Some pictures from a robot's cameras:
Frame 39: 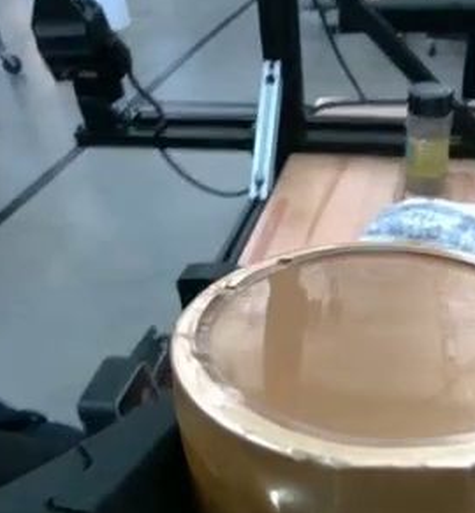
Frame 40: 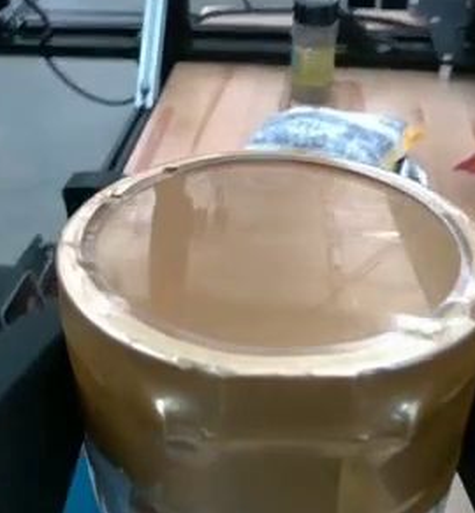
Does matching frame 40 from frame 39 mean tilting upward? no
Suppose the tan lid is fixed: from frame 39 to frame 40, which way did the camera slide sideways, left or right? right
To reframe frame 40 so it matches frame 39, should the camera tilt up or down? up
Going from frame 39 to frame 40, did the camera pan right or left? right
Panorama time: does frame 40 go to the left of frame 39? no
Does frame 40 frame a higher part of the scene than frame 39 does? no
